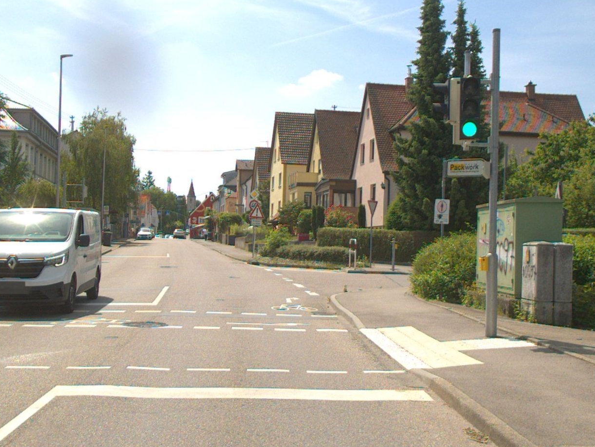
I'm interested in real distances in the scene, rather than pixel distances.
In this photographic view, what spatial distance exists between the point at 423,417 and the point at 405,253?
3128cm

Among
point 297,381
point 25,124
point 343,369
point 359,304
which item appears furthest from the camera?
point 25,124

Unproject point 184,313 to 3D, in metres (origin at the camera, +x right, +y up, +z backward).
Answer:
(-2.25, -1.71, -15.50)

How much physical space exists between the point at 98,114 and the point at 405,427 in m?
69.6

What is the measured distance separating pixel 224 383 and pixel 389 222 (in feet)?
105

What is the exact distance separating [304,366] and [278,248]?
31071 mm

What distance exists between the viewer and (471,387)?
7840 millimetres

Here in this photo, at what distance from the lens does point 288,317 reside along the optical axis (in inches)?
603

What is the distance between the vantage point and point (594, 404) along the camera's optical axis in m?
6.97

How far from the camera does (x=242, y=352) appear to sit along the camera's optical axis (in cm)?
1065

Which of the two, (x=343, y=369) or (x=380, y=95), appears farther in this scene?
(x=380, y=95)

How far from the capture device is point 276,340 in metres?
12.0

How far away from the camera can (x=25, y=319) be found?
1434 centimetres

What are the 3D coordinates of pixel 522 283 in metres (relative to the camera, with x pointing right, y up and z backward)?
(4.28, -1.10, -15.18)

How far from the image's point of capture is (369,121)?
5202 centimetres

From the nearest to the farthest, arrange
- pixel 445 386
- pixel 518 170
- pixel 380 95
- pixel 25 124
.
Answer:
pixel 445 386, pixel 518 170, pixel 380 95, pixel 25 124

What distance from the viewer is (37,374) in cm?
875

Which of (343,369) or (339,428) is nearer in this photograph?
(339,428)

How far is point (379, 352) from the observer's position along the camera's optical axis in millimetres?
10876

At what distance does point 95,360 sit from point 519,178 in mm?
36046

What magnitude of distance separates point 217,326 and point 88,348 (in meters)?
3.09

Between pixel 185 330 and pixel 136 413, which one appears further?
pixel 185 330

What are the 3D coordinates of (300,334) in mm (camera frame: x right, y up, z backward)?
(53, -1724, -12772)
